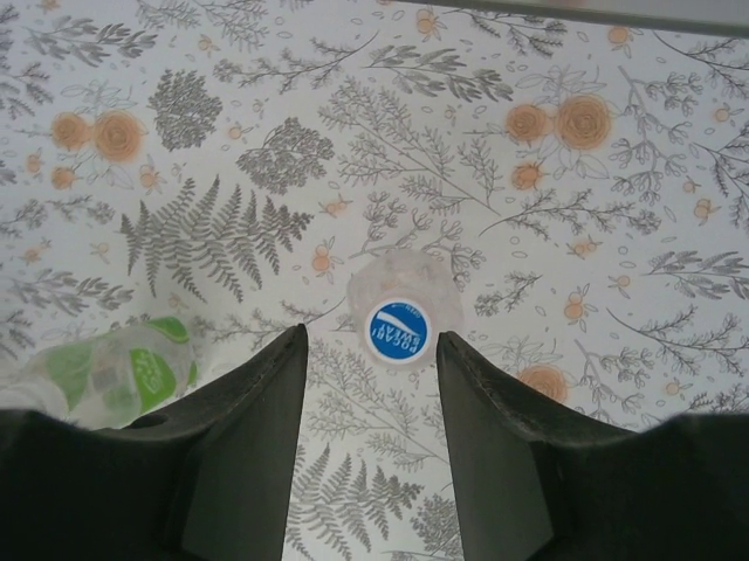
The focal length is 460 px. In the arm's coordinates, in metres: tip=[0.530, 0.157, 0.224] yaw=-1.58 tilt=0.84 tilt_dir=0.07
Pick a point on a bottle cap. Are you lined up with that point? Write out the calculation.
Bottle cap: pixel (399, 326)
Going straight down, the gripper lands at: (383, 320)
Offset right in the image ≈ 0.007 m
Offset up in the image ≈ -0.003 m
Image right, in the arm's axes = (cos(yaw), sin(yaw)) = (cos(-1.58), sin(-1.58)) = (-0.009, -1.000)
Image up, in the arm's axes = (-sin(yaw), cos(yaw)) = (1.000, -0.009)
Move = offset right × image right + offset up × image up = 0.007 × (-0.009, -1.000) + (-0.003) × (1.000, -0.009) = (-0.003, -0.007) m
Target = tip + move = (0.530, 0.157) + (-0.003, -0.007) = (0.527, 0.150) m
Distance to move = √((-0.003)² + (-0.007)²) = 0.008 m
Lined up (within 0.02 m)? 0.008 < 0.02, so yes
